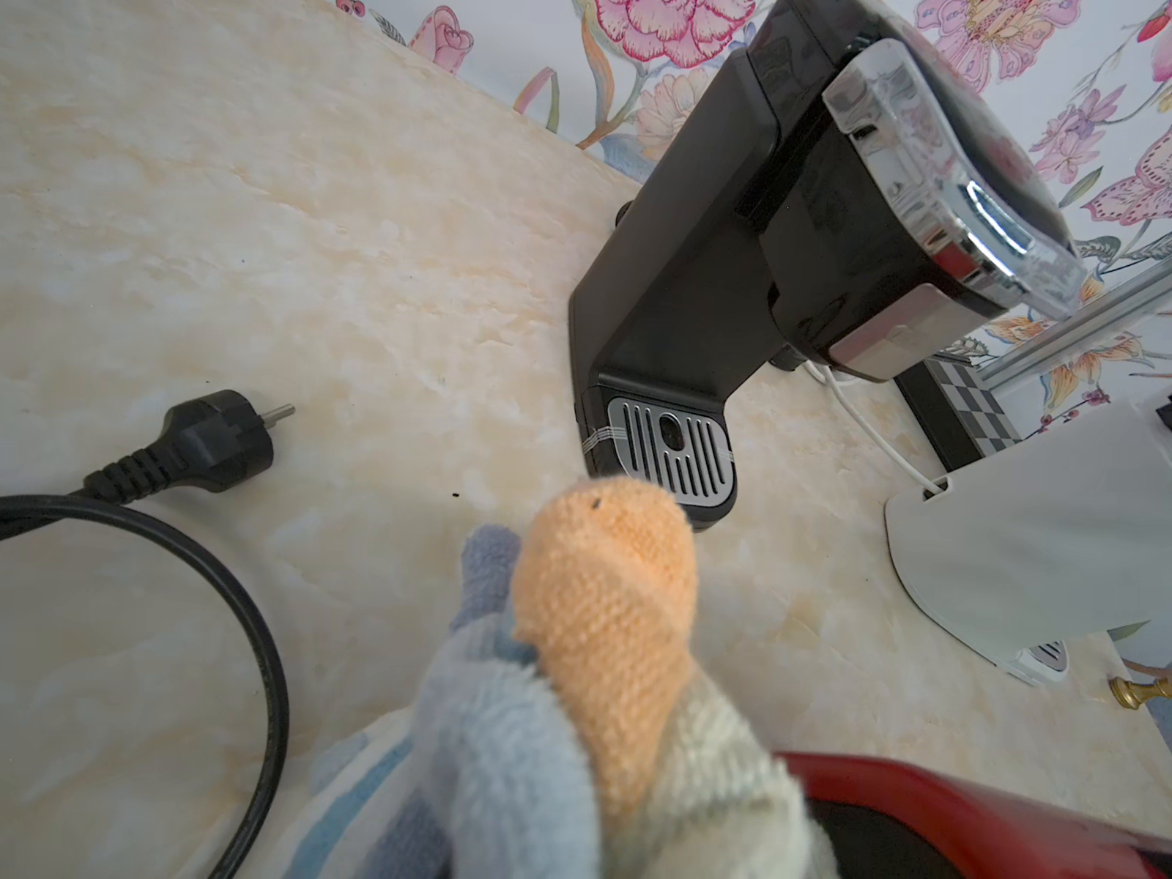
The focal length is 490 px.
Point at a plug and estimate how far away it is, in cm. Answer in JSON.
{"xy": [212, 447], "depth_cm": 18.9}
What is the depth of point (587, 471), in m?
0.317
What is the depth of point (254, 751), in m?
0.182
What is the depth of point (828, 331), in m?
0.209
